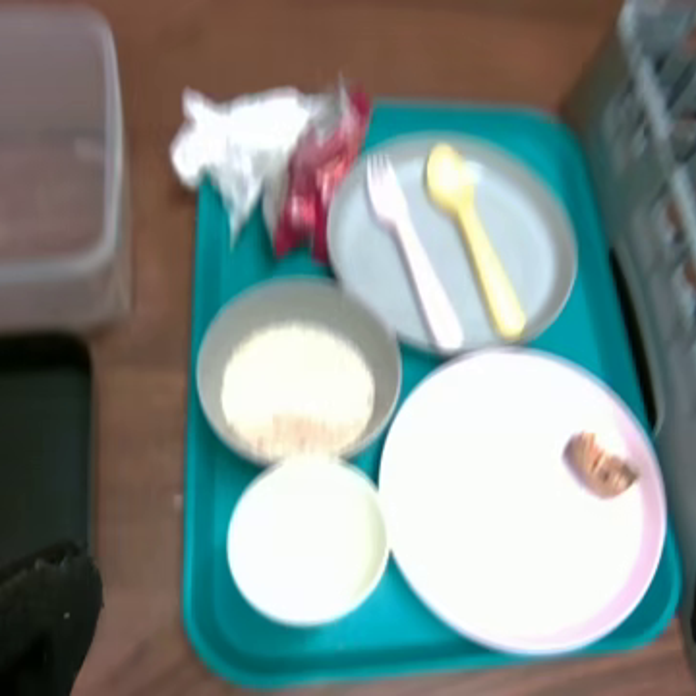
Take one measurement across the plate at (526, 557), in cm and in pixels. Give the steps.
Physical size ≈ 18.8 cm
Opposite edges: (495, 351), (552, 653)
Size in pixels = √((552 − 495)² + (653 − 351)²) = 307 px
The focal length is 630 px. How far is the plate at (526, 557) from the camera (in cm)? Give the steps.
Depth = focal length × physical size ÷ size in pixels = 630 × 18.8 ÷ 307 = 38.6 cm
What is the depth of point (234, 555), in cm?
29.1
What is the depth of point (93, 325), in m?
0.405
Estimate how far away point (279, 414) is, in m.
0.394
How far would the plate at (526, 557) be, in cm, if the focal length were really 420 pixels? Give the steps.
Depth = focal length × physical size ÷ size in pixels = 420 × 18.8 ÷ 307 = 25.7 cm
